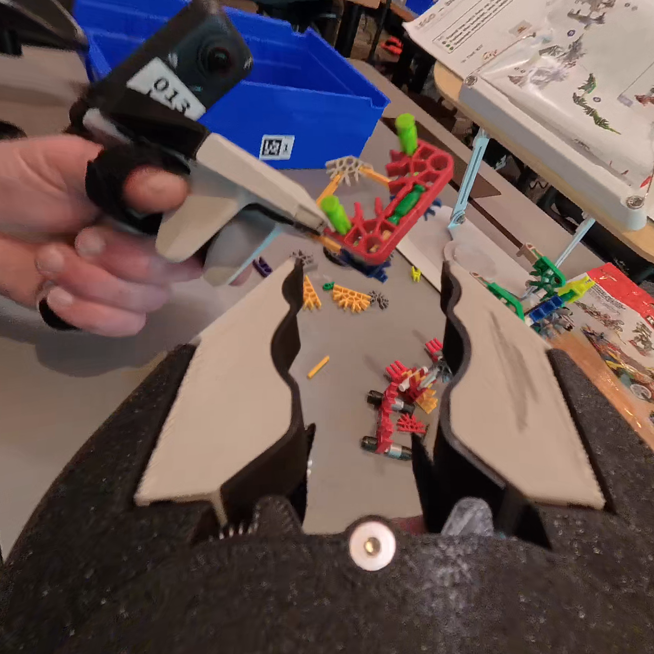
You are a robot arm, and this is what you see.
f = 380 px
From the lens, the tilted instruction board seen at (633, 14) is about 29 centimetres away.
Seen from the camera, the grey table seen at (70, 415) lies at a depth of 25 centimetres.
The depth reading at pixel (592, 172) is 27 centimetres.
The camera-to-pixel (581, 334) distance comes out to 41 centimetres.
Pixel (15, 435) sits 23 centimetres from the camera.
